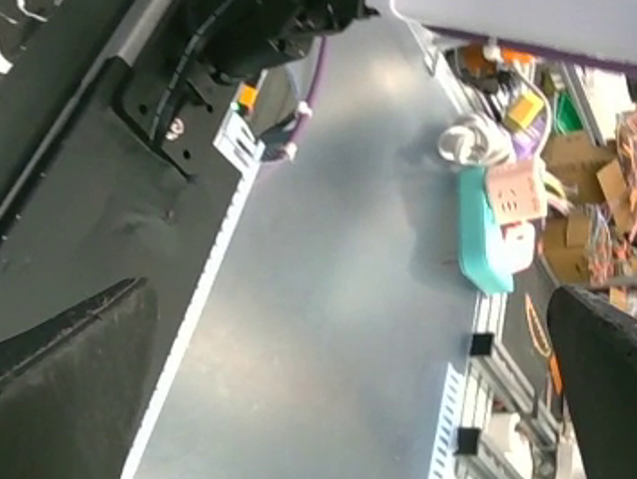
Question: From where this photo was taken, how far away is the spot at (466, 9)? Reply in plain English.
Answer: The z-distance from the camera to the spot at (466, 9) is 0.348 meters.

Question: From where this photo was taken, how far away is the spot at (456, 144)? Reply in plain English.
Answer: The z-distance from the camera to the spot at (456, 144) is 0.736 meters.

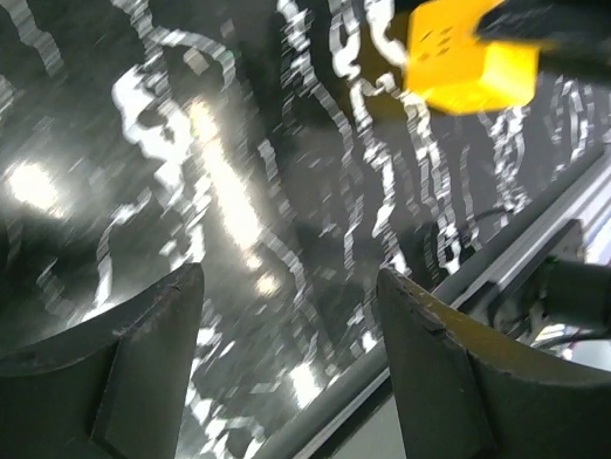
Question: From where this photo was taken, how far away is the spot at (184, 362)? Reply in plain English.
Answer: The z-distance from the camera to the spot at (184, 362) is 0.127 meters.

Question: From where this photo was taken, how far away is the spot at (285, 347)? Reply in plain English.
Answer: The z-distance from the camera to the spot at (285, 347) is 0.255 meters.

